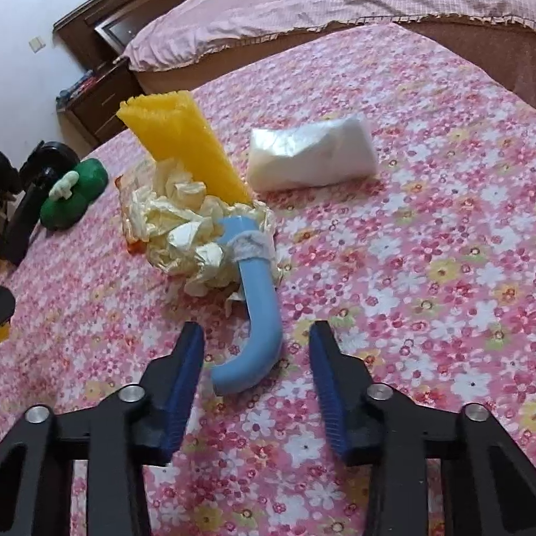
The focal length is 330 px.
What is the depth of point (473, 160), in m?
0.138
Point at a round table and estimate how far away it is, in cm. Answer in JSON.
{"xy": [452, 255], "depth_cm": 11.7}
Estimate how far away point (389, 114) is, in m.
0.186
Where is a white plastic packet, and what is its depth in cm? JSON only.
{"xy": [309, 160], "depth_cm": 16.0}
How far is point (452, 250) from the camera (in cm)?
11.9
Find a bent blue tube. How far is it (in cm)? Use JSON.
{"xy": [256, 324], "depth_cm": 11.8}
